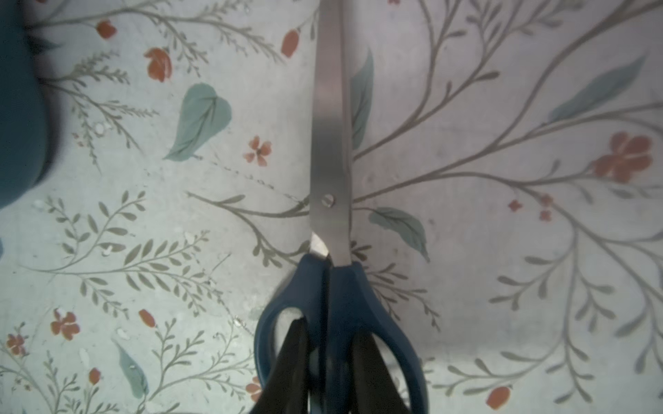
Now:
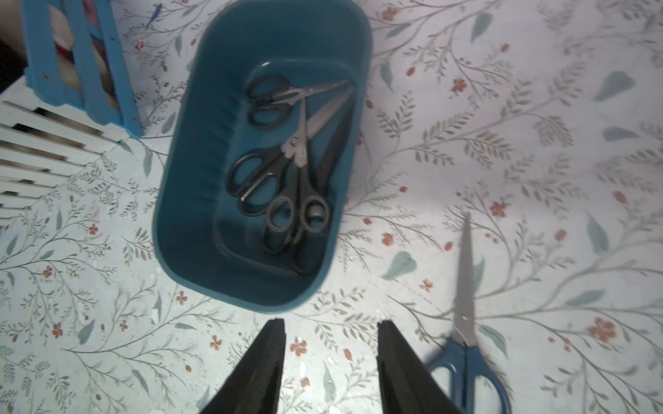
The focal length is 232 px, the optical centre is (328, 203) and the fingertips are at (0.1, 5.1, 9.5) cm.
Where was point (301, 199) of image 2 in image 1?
out of view
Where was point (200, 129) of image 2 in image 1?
out of view
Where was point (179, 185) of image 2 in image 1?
out of view
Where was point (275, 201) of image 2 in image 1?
out of view
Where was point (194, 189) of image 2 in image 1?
out of view
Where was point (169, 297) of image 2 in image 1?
out of view
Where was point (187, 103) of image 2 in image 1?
out of view
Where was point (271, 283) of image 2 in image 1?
out of view
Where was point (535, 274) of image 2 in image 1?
[487, 63]
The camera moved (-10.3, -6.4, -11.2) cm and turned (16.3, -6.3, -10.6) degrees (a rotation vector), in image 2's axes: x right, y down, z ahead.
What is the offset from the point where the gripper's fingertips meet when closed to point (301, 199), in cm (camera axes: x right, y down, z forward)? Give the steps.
Same point in image 1: out of view, so can't triangulate
Depth ≈ 23.1 cm
Right of the camera = (x − centre x) × depth ÷ focal length = (301 − 328) × 23.1 ÷ 232 = -2.7 cm
Down from the camera = (y − centre y) × depth ÷ focal length = (199 − 203) × 23.1 ÷ 232 = -0.4 cm
Offset = (right, down, depth) − fingertips = (-2.7, -0.4, 23.1) − (0.1, 5.1, 9.5) = (-2.8, -5.5, 13.6) cm
Is that point where the fingertips would close? no
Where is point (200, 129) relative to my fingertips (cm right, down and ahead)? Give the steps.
Same point in image 1: out of view, so can't triangulate
Depth ≈ 23.9 cm
Right of the camera ≈ -13.1 cm
Down from the camera ≈ -7.2 cm
Offset = (right, down, depth) − fingertips = (-13.1, -7.2, 23.9) − (0.1, 5.1, 9.5) = (-13.2, -12.3, 14.4) cm
Is that point where the fingertips would close? no
